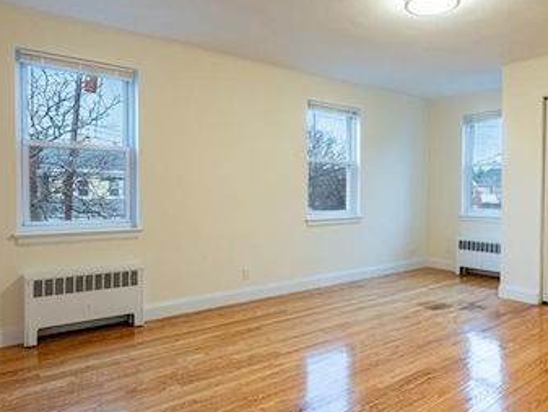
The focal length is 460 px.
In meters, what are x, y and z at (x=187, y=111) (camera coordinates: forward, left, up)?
(4.39, 0.76, 0.88)

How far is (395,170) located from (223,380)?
406 centimetres

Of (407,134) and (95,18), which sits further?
(407,134)

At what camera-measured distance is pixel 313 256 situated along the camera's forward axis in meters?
5.32

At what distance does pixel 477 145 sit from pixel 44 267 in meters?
5.05

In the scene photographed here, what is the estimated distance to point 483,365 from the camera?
9.40 feet

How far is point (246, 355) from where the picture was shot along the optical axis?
129 inches

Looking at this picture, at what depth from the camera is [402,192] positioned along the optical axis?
6.17 m

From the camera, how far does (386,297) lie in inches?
188

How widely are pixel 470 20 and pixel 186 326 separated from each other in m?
3.37

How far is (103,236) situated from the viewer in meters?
4.04

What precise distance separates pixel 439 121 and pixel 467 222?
4.87ft

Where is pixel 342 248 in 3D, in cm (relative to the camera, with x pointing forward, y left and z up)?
(557, -87, -51)

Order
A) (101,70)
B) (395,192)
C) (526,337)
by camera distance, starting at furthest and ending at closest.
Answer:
(395,192) > (101,70) > (526,337)

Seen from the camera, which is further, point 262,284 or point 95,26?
point 262,284

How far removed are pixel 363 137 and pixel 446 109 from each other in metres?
1.43

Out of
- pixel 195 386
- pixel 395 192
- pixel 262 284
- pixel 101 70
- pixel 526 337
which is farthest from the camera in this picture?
pixel 395 192

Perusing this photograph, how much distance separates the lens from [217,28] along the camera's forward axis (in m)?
3.83

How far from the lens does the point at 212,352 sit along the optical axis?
338cm

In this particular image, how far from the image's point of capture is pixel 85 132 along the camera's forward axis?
13.1 ft

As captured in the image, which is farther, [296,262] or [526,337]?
[296,262]

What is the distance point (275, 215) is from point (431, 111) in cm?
300

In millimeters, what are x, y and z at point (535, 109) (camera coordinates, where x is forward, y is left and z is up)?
(4232, -2628, 964)
